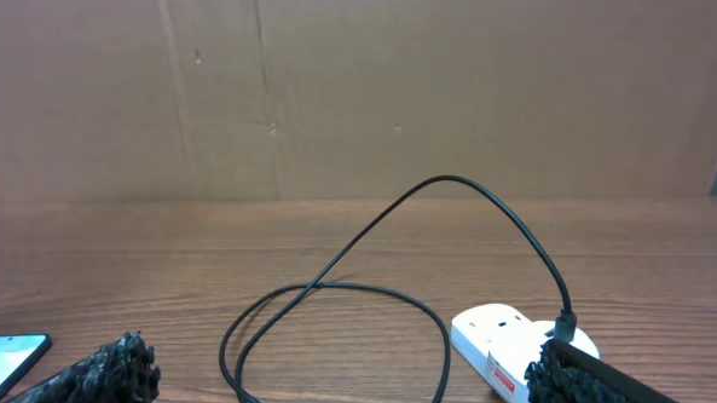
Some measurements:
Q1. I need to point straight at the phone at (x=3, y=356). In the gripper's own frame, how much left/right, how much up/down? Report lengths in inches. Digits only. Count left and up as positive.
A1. [12.1, -7.3]

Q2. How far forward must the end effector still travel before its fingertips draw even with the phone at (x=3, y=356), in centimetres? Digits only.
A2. 18.5

